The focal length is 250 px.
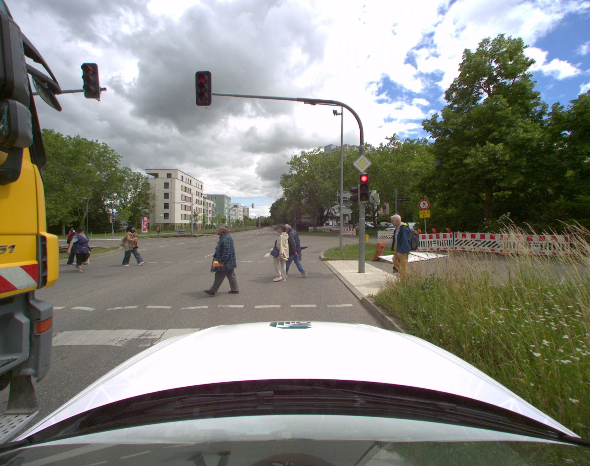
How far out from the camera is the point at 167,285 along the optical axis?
659 cm

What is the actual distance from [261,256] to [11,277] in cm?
1137

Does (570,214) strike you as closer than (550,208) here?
No

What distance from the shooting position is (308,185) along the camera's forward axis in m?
42.7

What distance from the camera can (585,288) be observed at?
3402 millimetres

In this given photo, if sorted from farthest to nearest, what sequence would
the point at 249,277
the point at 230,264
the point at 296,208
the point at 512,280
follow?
the point at 296,208, the point at 249,277, the point at 230,264, the point at 512,280

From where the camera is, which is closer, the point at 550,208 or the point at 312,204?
the point at 550,208

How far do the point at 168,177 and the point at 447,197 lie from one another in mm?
72203

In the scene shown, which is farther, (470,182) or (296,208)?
(296,208)

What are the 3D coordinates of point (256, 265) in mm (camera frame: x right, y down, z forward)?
(-1545, 1249, 9950)

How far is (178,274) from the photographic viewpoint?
321 inches

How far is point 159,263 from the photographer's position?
10544mm

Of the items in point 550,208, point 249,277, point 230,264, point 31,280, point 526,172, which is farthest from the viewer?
point 526,172

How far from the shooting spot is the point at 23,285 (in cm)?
153

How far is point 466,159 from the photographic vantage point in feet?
43.1

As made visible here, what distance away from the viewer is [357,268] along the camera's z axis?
349 inches

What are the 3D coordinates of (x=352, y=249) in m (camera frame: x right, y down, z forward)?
(3.29, 0.95, 14.68)

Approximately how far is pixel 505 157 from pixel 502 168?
541 mm

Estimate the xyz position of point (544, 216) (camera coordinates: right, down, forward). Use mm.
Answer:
(11883, -781, 12456)

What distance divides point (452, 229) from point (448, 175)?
4060mm

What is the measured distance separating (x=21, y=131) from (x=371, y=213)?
186 feet

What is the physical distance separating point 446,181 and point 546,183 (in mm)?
4155

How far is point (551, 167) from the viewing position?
1247 cm
